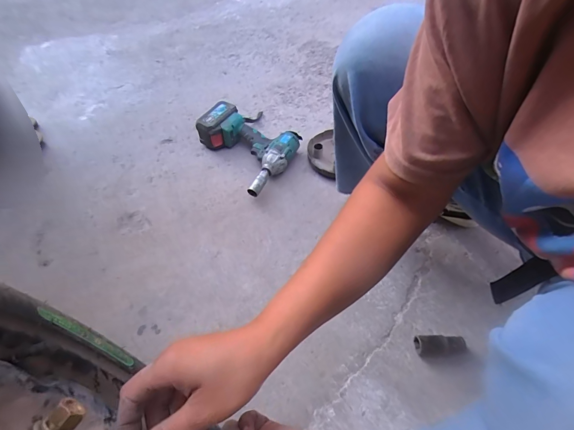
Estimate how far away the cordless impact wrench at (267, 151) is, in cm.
75.2
